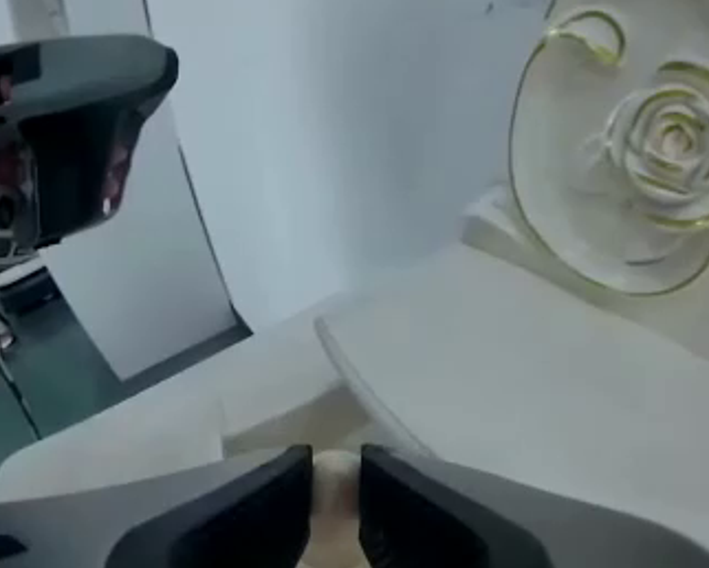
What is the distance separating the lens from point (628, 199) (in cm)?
12.9

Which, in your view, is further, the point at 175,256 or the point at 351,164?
the point at 175,256

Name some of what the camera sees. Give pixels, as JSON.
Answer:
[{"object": "rose", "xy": [670, 148]}]

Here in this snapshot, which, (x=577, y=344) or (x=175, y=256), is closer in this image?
(x=577, y=344)

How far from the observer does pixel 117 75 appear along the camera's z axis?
0.12m

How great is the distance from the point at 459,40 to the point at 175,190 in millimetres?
818

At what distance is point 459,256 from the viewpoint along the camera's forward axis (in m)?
0.23

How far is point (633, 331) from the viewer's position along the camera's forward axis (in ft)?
0.50

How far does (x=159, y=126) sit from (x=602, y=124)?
935mm

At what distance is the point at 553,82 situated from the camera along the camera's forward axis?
137 mm

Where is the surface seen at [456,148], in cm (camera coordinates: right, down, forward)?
(8.3, -10.8, 24.9)

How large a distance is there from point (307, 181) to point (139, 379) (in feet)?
2.89

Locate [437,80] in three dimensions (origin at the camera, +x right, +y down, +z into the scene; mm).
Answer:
(66, -158, 231)

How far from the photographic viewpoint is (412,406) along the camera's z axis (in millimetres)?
146

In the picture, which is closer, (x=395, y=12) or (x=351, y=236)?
(x=395, y=12)

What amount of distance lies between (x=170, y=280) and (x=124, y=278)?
0.420 feet

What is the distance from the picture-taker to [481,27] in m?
0.18

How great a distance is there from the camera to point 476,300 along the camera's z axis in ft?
0.63
